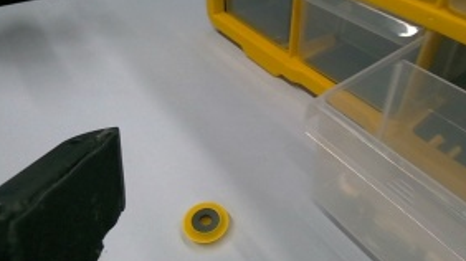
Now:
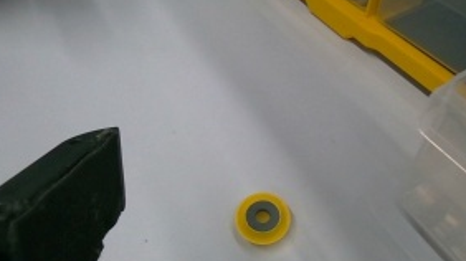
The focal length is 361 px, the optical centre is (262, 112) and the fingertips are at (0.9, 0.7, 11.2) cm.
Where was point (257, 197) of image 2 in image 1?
[201, 205]
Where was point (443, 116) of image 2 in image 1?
[324, 122]
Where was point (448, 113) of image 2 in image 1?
[327, 119]
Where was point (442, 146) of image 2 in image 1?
[329, 148]
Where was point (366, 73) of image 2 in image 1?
[293, 103]
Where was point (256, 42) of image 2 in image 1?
[200, 82]
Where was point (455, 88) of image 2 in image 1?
[325, 98]
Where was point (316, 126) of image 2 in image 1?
[250, 147]
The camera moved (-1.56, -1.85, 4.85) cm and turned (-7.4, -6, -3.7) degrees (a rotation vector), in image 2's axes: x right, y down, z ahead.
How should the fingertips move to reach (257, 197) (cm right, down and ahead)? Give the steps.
In image 1: (201, 205)
Lens distortion: small
Corrected for the turn = (201, 205) rotated by (7.4, 6, 3.7) degrees = (236, 153)
Disparity in y = 153 - 197 = -44 px
Pixels from centre = 153 - 112 = 41 px
Depth = (focal length * move down - pixels from centre * move ahead) / disparity = (361 * (-1.85) - 41 * 4.85) / (-44) = (-667.85 - 198.85) / (-44) = -866.7 / (-44) = 19.7 cm
Right of the camera = (x - centre x) * depth / focal length = (257 - 262) * 19.7 / 361 = -0.3 cm
Down from the camera = (y - centre y) * depth / focal length = (197 - 112) * 19.7 / 361 = 4.6 cm
From the fingertips = (right, down, depth) - fingertips = (-0.3, 4.6, 19.7) - (0.9, 0.7, 11.2) = (-1.2, 3.9, 8.5) cm
Would the fingertips close on that exact spot? no
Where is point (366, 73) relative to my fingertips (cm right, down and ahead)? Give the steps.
In image 1: (293, 103)
Lens distortion: small
Corrected for the turn = (293, 103) rotated by (7.4, 6, 3.7) degrees = (334, 59)
Disparity in x = 334 - 366 = -32 px
Pixels from centre = 334 - 262 = 72 px
Depth = (focal length * move right - pixels from centre * move ahead) / disparity = (361 * (-1.56) - 72 * 4.85) / (-32) = (-563.16 - 349.2) / (-32) = -912.36 / (-32) = 28.5 cm
Right of the camera = (x - centre x) * depth / focal length = (366 - 262) * 28.5 / 361 = 8.2 cm
Down from the camera = (y - centre y) * depth / focal length = (73 - 112) * 28.5 / 361 = -3.1 cm
From the fingertips = (right, down, depth) - fingertips = (8.2, -3.1, 28.5) - (0.9, 0.7, 11.2) = (7.3, -3.8, 17.3) cm
Would the fingertips close on that exact spot? no
